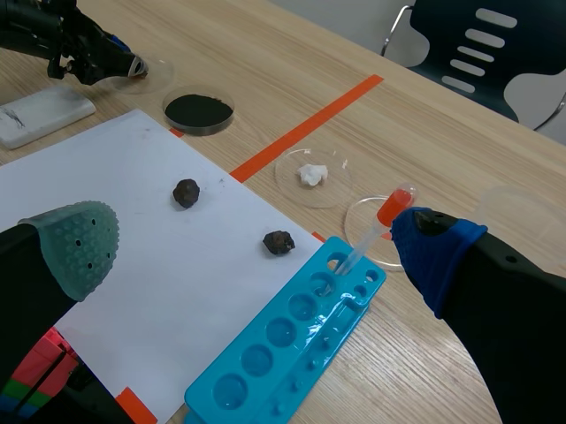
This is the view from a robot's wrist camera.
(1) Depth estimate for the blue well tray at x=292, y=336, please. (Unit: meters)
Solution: Approximately 0.214 meters.
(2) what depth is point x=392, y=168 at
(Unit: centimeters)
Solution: Approximately 42.4 centimeters.
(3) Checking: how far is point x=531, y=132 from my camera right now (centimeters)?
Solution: Approximately 51.1 centimeters.
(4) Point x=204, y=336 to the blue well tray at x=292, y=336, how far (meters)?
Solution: Approximately 0.095 meters.
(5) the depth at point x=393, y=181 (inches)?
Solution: Approximately 16.1 inches.
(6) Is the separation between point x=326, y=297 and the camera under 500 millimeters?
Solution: Yes.
